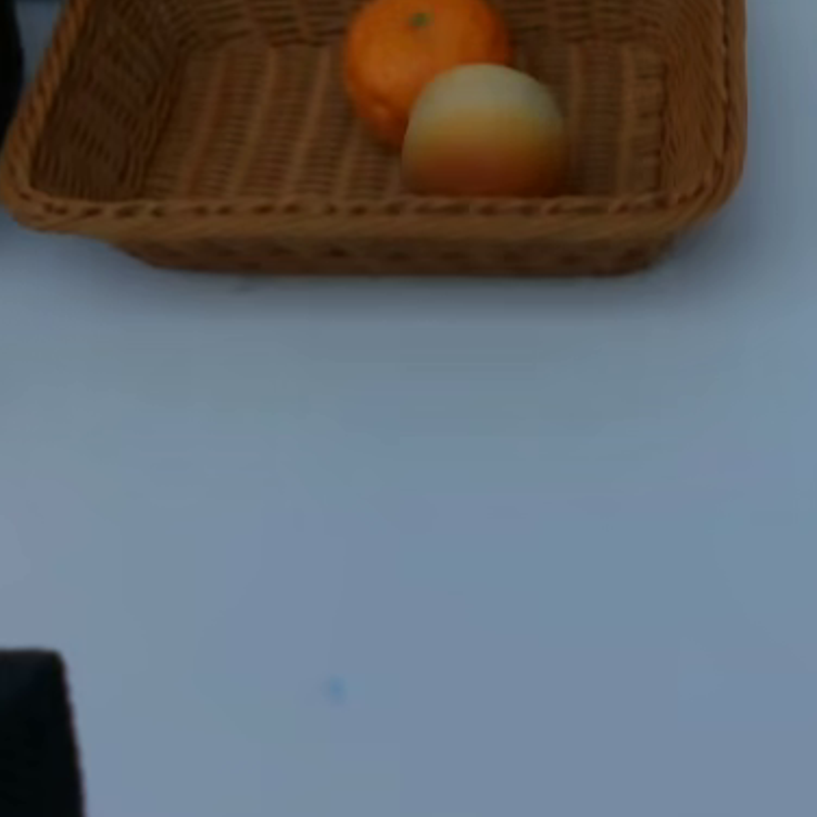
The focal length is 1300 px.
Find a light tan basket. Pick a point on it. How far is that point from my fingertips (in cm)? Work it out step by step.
Where the fingertips would meet: pixel (588, 706), depth: about 12.0 cm
Light tan basket: pixel (387, 233), depth: about 49.8 cm
Forward = object depth - fingertip depth = 49.8 - 12.0 = 37.8 cm
Right of the fingertips: about -6.1 cm
Down from the fingertips: about -8.3 cm
Straight-line distance = sqrt(forward^2 + right^2 + down^2) = sqrt(37.8^2 + (-6.1)^2 + (-8.3)^2) = 39.2 cm
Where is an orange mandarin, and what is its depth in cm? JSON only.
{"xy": [424, 48], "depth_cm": 54.9}
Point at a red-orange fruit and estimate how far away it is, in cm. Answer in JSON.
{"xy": [483, 131], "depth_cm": 50.3}
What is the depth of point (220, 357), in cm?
55.3
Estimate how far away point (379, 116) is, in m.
0.56
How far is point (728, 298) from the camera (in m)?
0.54
